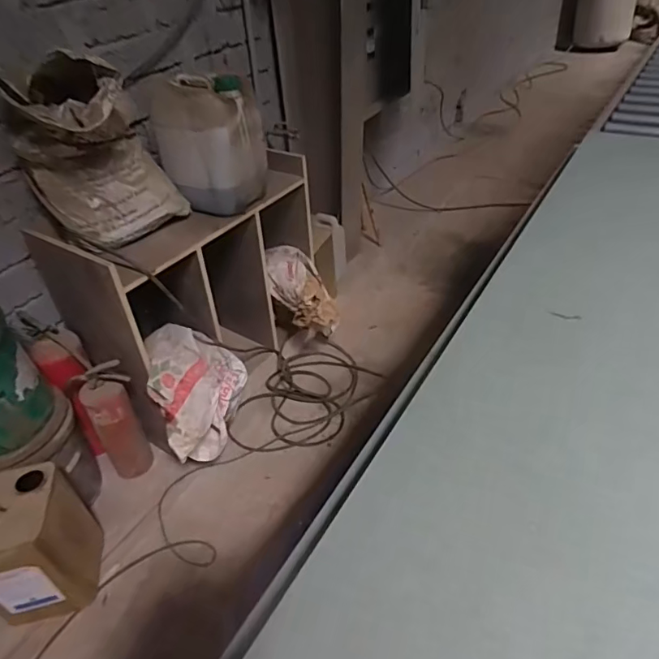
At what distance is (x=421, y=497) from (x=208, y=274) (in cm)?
116.1

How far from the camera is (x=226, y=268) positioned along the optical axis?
1.709m

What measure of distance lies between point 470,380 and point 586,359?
22.5 centimetres

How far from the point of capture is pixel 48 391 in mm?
1452

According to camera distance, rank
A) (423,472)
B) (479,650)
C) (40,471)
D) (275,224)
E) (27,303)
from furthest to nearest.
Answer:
(275,224), (27,303), (40,471), (423,472), (479,650)

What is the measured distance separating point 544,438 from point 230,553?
117.9cm

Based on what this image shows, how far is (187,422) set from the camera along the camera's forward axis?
155.6 cm

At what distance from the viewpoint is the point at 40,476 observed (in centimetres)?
139.1

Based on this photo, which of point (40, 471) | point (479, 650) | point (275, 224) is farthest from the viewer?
point (275, 224)

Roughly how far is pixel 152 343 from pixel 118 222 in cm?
40.2

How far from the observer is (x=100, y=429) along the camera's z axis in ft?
5.330

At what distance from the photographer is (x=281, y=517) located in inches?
66.16

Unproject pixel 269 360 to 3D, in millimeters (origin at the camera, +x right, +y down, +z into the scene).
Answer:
(-250, 129, 2104)

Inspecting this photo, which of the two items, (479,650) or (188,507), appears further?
(188,507)

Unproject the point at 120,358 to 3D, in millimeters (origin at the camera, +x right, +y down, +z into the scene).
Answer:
(-617, 85, 1503)

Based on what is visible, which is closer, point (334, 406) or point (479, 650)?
point (479, 650)

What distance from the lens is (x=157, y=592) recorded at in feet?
4.841

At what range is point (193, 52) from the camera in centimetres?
198.1

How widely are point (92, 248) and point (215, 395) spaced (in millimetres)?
557

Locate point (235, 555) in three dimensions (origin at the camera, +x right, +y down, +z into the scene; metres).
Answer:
(-0.296, 0.714, 1.607)

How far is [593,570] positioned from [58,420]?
142.2 cm

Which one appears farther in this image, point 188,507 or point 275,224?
point 275,224

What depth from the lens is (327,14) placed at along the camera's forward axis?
215.1 cm
